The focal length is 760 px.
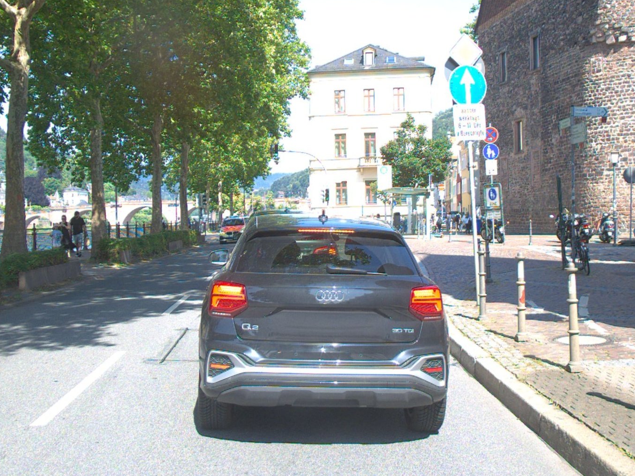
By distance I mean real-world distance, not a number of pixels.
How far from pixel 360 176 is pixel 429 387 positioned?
2530 inches

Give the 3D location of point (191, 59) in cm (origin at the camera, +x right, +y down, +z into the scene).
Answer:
(-505, -683, 3007)

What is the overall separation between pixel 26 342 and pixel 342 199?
60.1 meters

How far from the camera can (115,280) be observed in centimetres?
1970

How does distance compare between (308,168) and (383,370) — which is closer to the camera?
(383,370)

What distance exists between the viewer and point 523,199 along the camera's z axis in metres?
48.5

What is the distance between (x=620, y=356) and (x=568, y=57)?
38283 millimetres

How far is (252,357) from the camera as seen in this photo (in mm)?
4915

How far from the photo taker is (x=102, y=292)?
16.2 metres

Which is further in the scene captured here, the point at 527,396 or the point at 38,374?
the point at 38,374

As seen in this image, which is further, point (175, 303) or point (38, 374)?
point (175, 303)

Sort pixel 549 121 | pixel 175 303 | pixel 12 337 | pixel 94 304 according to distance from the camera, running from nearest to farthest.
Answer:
1. pixel 12 337
2. pixel 175 303
3. pixel 94 304
4. pixel 549 121

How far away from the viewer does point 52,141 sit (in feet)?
123

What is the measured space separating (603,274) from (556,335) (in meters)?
8.19

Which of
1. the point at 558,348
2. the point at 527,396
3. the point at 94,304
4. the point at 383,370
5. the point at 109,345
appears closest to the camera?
the point at 383,370

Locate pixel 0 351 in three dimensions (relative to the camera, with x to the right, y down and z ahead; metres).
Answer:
(-3.79, 1.29, 8.99)

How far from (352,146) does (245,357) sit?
212ft

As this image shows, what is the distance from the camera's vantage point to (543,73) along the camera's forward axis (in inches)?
1775

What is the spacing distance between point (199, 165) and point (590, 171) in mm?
38917

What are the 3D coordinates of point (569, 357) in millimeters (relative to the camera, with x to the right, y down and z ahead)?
(2336, 1052, 7088)

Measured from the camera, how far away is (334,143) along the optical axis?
2718 inches

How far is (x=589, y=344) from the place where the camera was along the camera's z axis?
7742 mm

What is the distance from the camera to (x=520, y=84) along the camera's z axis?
4856 cm
